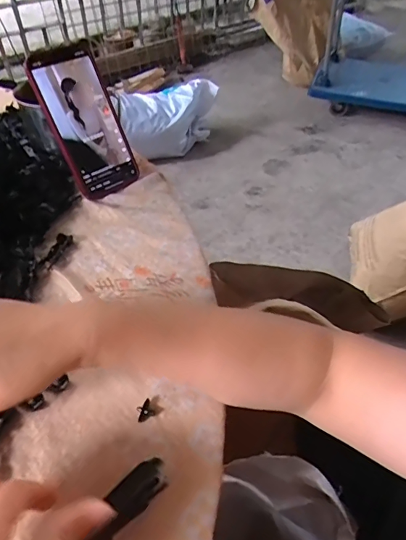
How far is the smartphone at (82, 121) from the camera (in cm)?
46.9
